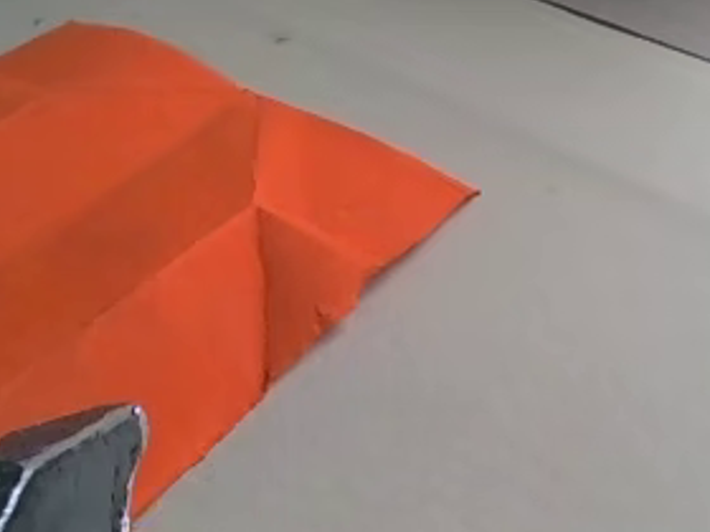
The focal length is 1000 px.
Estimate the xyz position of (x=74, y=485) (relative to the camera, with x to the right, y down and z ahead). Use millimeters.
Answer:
(-24, 19, 86)

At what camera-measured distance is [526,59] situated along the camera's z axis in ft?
0.89

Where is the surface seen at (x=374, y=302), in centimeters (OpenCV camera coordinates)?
(0.4, 0.8, 20.7)

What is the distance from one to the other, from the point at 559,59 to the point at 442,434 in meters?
0.13

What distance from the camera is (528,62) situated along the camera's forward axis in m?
0.27

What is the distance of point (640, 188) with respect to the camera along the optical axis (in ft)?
0.74

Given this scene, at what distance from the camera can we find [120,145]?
252mm

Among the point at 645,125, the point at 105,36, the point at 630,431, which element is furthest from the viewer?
the point at 105,36

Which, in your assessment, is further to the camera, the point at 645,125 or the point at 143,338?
the point at 645,125

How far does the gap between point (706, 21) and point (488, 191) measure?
10.1 cm

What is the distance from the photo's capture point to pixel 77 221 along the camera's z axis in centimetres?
23.2

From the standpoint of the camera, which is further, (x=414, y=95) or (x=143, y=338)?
(x=414, y=95)

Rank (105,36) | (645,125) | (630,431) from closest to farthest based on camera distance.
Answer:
1. (630,431)
2. (645,125)
3. (105,36)

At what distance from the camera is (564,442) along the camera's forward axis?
0.577 ft

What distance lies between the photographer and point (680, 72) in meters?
0.26

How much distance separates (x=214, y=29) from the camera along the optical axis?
0.968ft

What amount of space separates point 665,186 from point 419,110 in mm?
66

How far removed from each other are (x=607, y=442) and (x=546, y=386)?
1.6cm

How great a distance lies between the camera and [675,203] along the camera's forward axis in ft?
0.73

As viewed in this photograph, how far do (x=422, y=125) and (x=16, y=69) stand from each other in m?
0.12

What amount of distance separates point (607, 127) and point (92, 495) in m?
0.18

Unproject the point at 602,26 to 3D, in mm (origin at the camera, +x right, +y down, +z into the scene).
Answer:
(71, -68, 283)
